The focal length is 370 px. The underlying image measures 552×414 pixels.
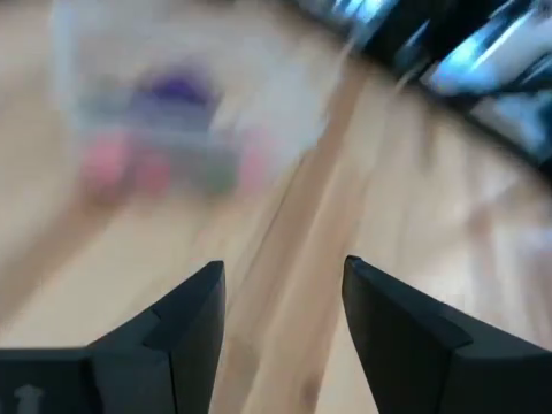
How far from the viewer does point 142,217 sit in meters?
0.27

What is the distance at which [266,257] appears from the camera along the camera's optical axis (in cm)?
30.3

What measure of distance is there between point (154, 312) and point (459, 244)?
1.503 feet

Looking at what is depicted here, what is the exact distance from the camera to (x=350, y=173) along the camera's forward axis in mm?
448

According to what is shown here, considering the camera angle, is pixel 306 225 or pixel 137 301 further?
pixel 306 225

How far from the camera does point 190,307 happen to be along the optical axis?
0.239 ft

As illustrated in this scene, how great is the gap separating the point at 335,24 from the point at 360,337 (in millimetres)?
728

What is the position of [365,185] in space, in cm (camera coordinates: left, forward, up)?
(-10.3, 44.4, 2.5)

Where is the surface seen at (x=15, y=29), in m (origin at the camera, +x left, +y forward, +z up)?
(0.245, 0.331, 0.168)

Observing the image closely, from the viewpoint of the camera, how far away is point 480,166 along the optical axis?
0.66 metres

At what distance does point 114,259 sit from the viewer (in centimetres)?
23.8

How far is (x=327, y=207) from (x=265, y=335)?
0.17 m

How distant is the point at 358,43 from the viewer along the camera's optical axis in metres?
0.69

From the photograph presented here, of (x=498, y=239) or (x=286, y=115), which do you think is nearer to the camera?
(x=286, y=115)

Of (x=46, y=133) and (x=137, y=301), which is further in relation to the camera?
(x=46, y=133)

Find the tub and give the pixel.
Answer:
[168,127]

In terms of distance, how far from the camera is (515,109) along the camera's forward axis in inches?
28.33

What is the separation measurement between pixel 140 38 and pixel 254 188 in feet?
0.78
